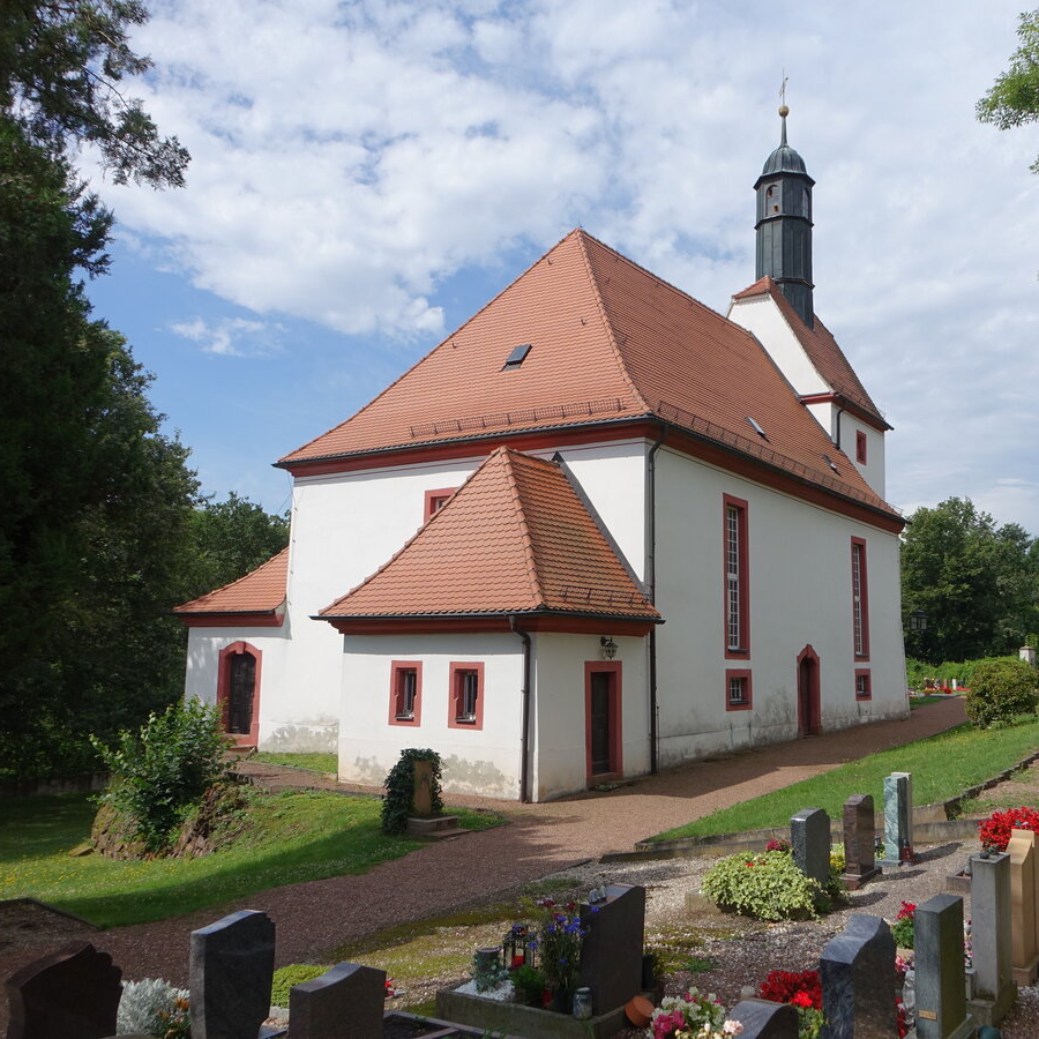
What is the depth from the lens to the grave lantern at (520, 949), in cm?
623.8
